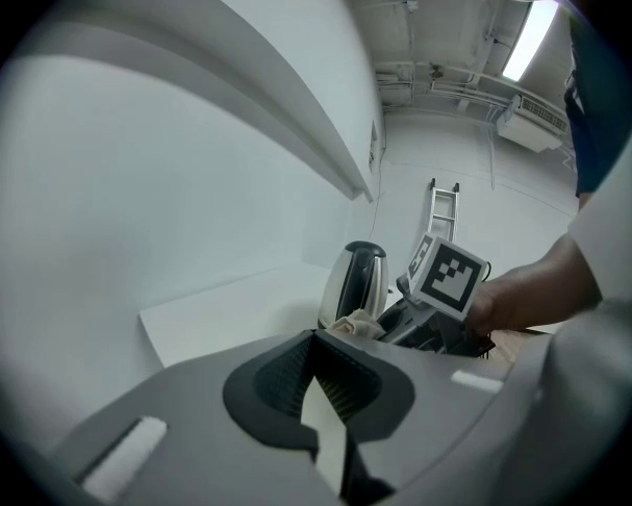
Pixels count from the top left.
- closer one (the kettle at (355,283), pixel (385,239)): kettle at (355,283)
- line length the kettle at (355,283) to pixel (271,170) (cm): 52
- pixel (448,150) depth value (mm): 1586
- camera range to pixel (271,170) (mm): 550
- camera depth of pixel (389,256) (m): 2.03
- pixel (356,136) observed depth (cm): 87
